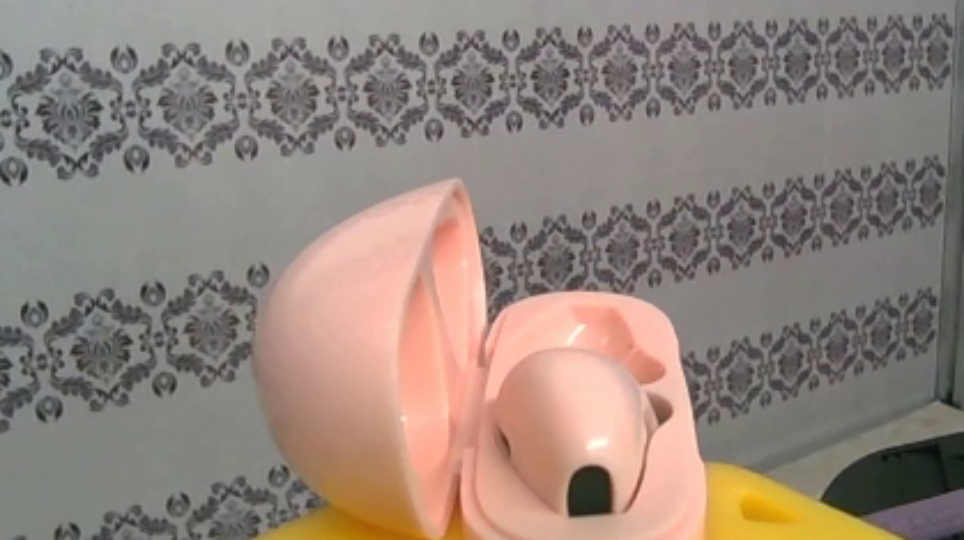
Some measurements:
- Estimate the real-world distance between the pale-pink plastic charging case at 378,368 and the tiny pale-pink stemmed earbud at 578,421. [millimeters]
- About 16 mm, straight-line.
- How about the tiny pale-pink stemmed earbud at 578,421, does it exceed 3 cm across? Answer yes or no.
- no
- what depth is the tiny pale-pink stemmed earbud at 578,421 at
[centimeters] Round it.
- I'd estimate 7 cm.
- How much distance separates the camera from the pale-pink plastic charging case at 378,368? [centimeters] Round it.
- Close to 7 cm.
